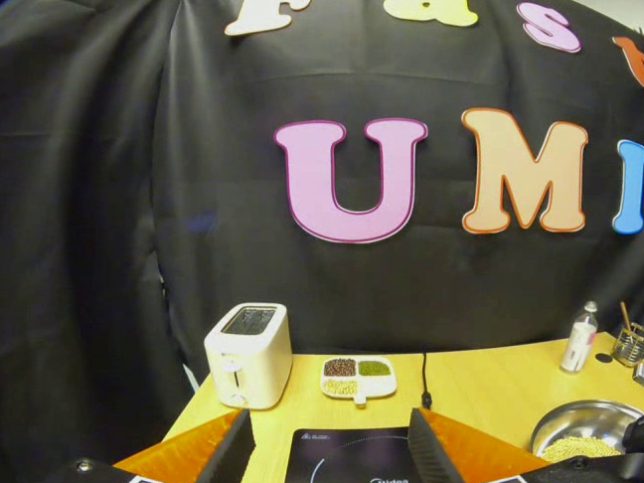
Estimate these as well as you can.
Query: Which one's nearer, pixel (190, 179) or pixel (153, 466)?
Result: pixel (153, 466)
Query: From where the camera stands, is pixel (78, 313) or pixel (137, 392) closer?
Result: pixel (78, 313)
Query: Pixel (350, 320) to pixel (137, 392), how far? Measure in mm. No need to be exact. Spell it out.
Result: five hundred seventy-six millimetres
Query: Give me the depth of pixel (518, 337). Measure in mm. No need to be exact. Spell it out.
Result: six hundred eighty-one millimetres
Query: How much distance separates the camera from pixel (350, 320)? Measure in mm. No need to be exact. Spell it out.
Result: seven hundred twelve millimetres
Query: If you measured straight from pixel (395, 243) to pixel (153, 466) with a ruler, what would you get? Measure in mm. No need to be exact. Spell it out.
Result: six hundred thirty-four millimetres
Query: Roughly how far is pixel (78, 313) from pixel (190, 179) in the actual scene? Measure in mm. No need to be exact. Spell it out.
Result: four hundred twenty-seven millimetres
